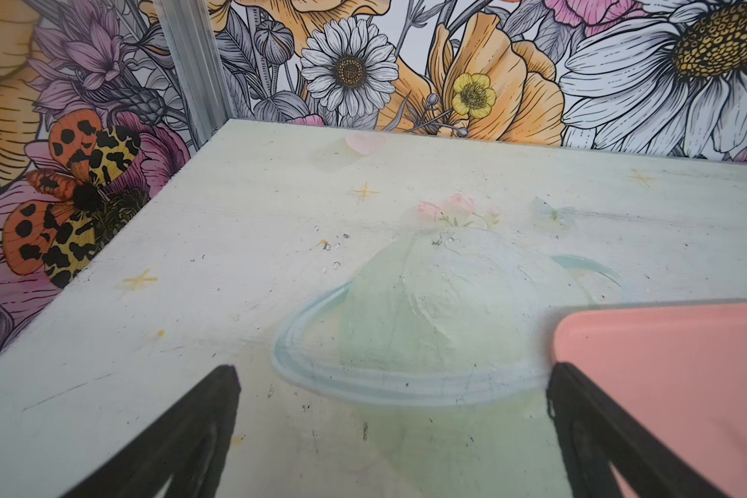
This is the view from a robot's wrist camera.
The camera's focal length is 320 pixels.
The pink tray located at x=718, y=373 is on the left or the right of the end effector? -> Right, I think.
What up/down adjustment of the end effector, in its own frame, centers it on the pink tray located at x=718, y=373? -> Go 101 mm down.
